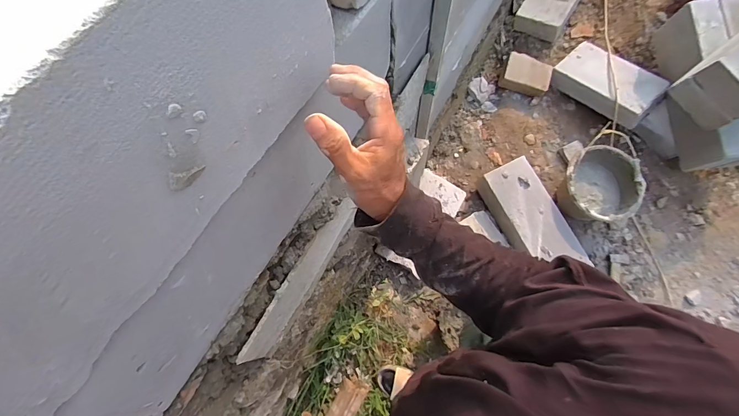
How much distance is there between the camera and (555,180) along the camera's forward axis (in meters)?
1.445

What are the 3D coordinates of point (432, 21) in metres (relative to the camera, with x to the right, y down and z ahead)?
(0.120, -0.358, 0.670)

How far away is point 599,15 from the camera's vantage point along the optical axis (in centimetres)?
161.8

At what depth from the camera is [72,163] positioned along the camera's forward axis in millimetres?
188

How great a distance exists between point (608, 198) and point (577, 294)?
49.26 inches

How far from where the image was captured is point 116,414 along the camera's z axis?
36.4 centimetres

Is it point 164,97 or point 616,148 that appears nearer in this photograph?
point 164,97

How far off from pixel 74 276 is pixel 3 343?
48 millimetres

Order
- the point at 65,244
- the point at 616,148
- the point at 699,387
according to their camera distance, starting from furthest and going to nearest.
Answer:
the point at 616,148
the point at 65,244
the point at 699,387

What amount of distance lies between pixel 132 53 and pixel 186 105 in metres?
0.051

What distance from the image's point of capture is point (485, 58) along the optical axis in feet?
5.198

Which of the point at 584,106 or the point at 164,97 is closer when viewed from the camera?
the point at 164,97

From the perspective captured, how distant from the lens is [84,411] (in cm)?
31.4

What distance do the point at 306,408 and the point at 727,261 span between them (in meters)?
1.692

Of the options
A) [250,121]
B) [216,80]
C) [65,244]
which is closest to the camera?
[65,244]

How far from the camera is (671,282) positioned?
1.336 meters

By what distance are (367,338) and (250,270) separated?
0.855m

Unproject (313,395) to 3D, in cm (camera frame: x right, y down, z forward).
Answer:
(-19.0, 63.7, 118.6)

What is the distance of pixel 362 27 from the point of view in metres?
0.438

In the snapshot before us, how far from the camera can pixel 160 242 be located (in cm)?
28.3

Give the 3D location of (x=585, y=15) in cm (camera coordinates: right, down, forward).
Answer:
(100.2, -89.2, 161.7)

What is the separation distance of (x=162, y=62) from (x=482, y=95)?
153.7 centimetres

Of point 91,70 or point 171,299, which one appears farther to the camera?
point 171,299
